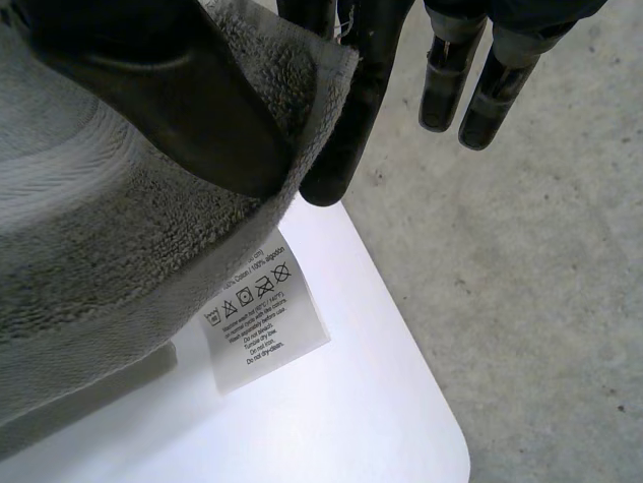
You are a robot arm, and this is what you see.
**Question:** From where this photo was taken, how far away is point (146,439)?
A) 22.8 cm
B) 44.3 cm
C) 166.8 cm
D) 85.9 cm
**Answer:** A)

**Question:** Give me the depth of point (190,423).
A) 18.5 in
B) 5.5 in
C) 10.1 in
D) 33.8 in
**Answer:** C)

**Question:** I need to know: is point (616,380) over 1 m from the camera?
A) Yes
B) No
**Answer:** B)

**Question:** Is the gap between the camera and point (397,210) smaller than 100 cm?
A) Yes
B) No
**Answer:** A)

